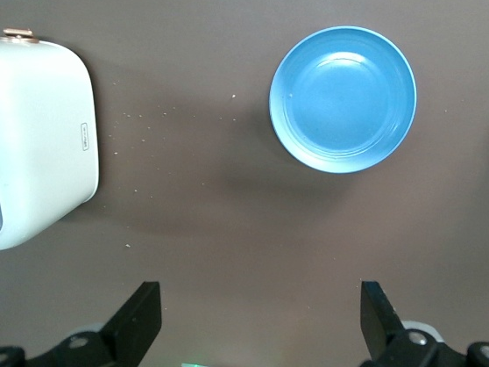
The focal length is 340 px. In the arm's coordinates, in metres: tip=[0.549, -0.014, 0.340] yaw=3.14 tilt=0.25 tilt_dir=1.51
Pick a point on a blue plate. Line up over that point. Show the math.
Blue plate: pixel (343, 97)
Going straight down, the gripper lands at: (279, 127)
Offset right in the picture ≈ 0.091 m
Offset up in the picture ≈ 0.038 m
Picture right, in the arm's axes = (cos(yaw), sin(yaw)) = (cos(3.14), sin(3.14)) = (-1.000, 0.002)
Picture up, in the arm's axes = (-sin(yaw), cos(yaw)) = (-0.002, -1.000)
Move = offset right × picture right + offset up × picture up = 0.091 × (-1.000, 0.002) + 0.038 × (-0.002, -1.000) = (-0.091, -0.038) m
Goal = tip + move = (0.549, -0.014) + (-0.091, -0.038) = (0.458, -0.052) m
Distance to move = √((-0.091)² + (-0.038)²) = 0.099 m
Lined up before moving (within 0.02 m)? 0.099 ≥ 0.02, so no
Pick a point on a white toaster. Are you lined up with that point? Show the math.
White toaster: pixel (49, 164)
Going straight down, the gripper lands at: (279, 127)
Offset right in the picture ≈ -0.262 m
Offset up in the picture ≈ -0.014 m
Picture right, in the arm's axes = (cos(yaw), sin(yaw)) = (cos(3.14), sin(3.14)) = (-1.000, 0.002)
Picture up, in the arm's axes = (-sin(yaw), cos(yaw)) = (-0.002, -1.000)
Move = offset right × picture right + offset up × picture up = -0.262 × (-1.000, 0.002) + (-0.014) × (-0.002, -1.000) = (0.262, 0.013) m
Goal = tip + move = (0.549, -0.014) + (0.262, 0.013) = (0.811, -0.001) m
Distance to move = √(0.262² + 0.013²) = 0.262 m
Lined up (within 0.02 m)? 0.262 ≥ 0.02, so no
